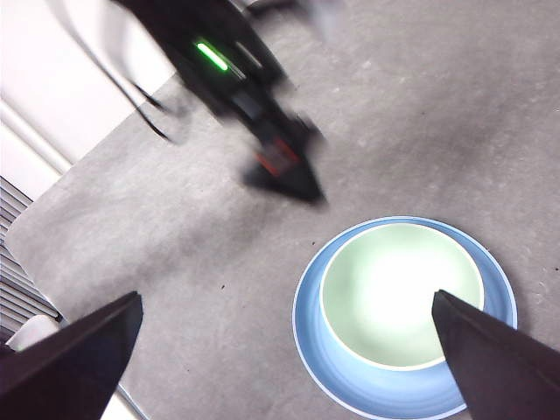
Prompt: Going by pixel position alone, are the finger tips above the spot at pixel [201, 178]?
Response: no

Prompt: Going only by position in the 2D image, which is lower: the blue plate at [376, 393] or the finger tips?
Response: the blue plate at [376, 393]

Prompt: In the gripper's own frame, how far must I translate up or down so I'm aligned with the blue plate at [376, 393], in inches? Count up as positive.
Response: -8.0

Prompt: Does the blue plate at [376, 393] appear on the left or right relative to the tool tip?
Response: right

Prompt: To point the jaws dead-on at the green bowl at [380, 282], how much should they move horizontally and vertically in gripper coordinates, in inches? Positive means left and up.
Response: -3.8, -5.8

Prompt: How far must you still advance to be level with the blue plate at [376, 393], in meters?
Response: 0.160

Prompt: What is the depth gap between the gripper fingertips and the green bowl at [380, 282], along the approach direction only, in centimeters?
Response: 24.8

